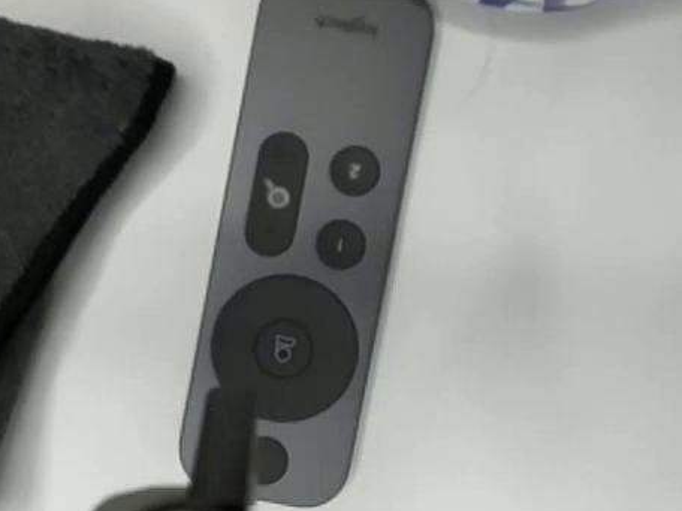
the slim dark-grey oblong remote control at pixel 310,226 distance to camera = 11.6 in
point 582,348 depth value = 11.9 in
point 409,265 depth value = 11.8 in
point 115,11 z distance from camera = 11.5 in
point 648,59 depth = 11.8 in
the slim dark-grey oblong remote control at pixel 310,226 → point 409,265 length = 1.1 in
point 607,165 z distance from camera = 11.8 in
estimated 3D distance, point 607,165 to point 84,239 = 5.6 in
